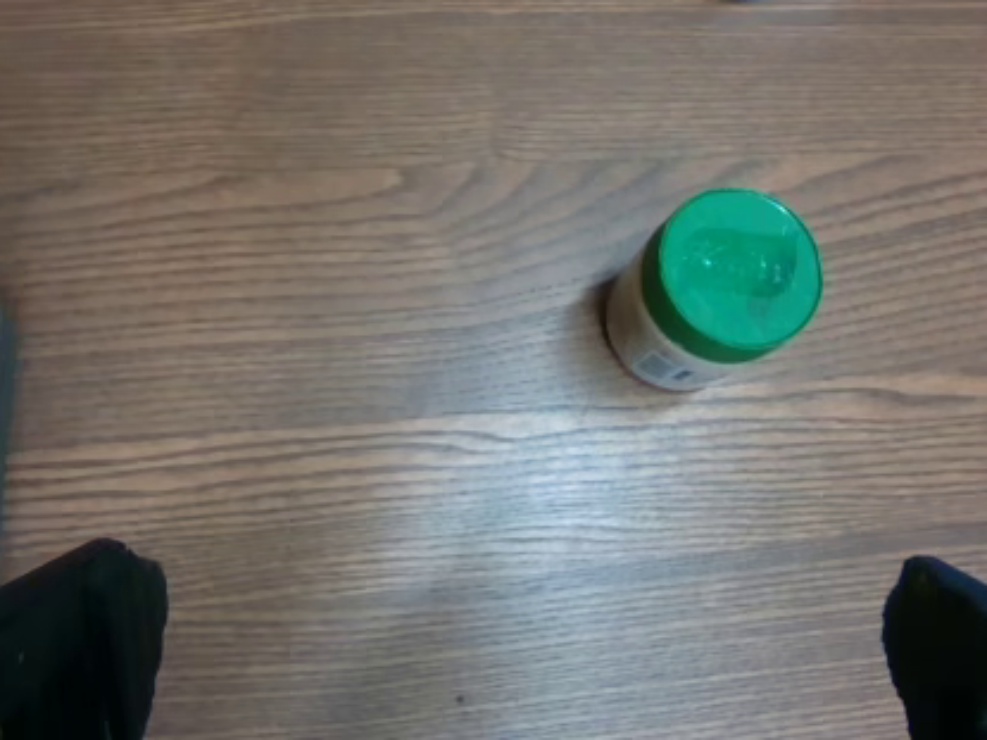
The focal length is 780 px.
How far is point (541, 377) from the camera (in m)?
0.36
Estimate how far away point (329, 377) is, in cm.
34.3
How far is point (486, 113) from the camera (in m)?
0.39
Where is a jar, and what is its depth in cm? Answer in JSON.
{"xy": [721, 284], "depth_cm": 28.7}
